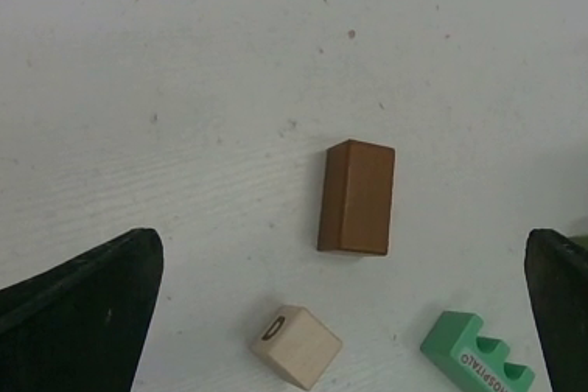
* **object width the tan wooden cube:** 4 centimeters
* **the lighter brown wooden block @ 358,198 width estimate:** 4 centimeters
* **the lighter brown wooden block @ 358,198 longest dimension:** 6 centimeters
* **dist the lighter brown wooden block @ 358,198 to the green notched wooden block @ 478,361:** 12 centimeters
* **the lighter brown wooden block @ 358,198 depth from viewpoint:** 33 centimeters
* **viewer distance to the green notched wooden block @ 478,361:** 35 centimeters
